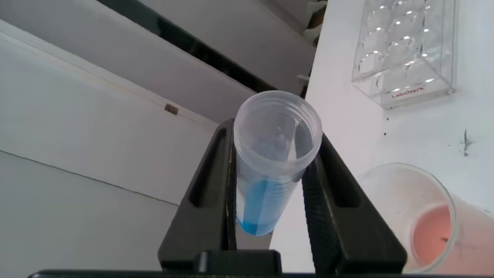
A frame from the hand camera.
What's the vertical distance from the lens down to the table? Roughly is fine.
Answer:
about 11 inches
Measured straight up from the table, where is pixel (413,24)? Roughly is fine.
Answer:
about 2 inches
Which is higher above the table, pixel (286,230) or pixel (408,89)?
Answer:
pixel (408,89)
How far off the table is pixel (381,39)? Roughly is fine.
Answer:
about 2 inches
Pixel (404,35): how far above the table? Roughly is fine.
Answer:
about 2 inches
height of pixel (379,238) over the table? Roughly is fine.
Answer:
about 8 inches
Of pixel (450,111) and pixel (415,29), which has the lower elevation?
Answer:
pixel (450,111)
